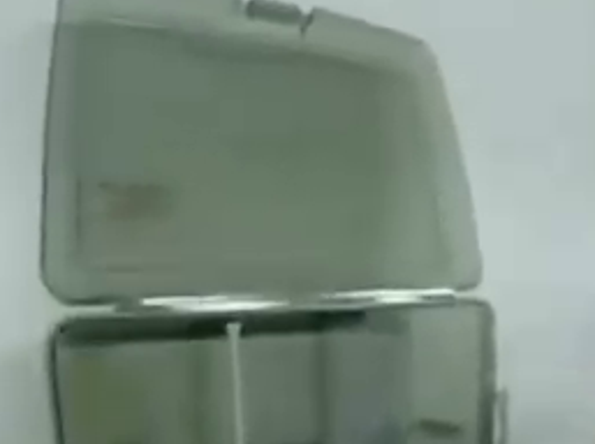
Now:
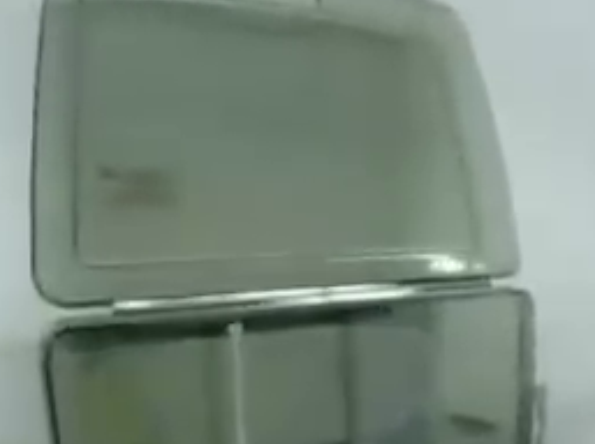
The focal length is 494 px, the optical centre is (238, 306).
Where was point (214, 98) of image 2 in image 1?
[206, 121]
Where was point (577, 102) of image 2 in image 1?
[541, 128]
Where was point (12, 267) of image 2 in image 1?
[16, 270]
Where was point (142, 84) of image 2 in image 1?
[142, 106]
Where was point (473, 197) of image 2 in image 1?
[439, 215]
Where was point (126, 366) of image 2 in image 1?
[120, 366]
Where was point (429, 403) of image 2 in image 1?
[399, 406]
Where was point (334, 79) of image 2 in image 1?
[314, 106]
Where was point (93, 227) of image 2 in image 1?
[98, 234]
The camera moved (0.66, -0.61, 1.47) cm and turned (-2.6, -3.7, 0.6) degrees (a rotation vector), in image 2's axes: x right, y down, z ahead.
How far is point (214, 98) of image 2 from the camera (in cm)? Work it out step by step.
Match in image 1: (206, 121)
Lens distortion: too large to triangulate
Estimated depth ≈ 15.1 cm
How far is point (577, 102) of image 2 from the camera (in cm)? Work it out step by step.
Match in image 1: (541, 128)
Lens distortion: too large to triangulate
Estimated depth ≈ 23.8 cm
